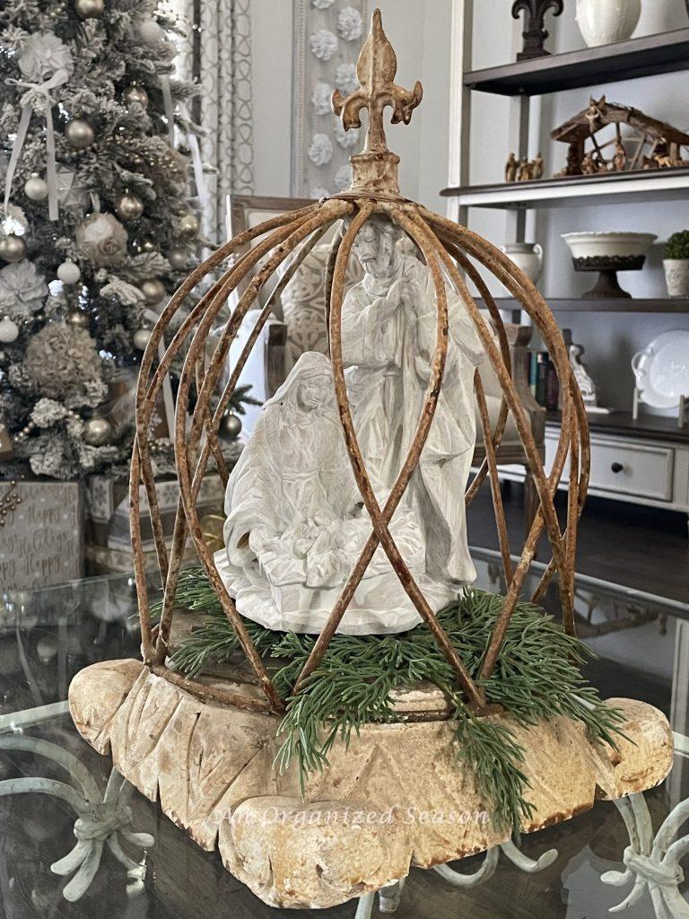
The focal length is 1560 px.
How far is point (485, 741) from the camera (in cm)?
103.7
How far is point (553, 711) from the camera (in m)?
1.074
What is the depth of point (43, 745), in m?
1.173
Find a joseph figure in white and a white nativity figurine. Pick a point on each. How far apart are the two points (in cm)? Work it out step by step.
Joseph figure in white: pixel (403, 386), depth ~ 116.5 cm
White nativity figurine: pixel (318, 477), depth ~ 116.6 cm
Offset across the image ~ 9.4 cm
Depth offset = 116.6 - 116.5 = 0.1 cm
Distance = sqrt(offset across the image**2 + depth offset**2) = sqrt(9.4**2 + 0.1**2) = 9.4 cm
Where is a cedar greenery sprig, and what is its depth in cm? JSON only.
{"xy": [404, 664], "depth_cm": 108.4}
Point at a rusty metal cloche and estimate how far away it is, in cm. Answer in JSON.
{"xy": [207, 374], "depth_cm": 105.0}
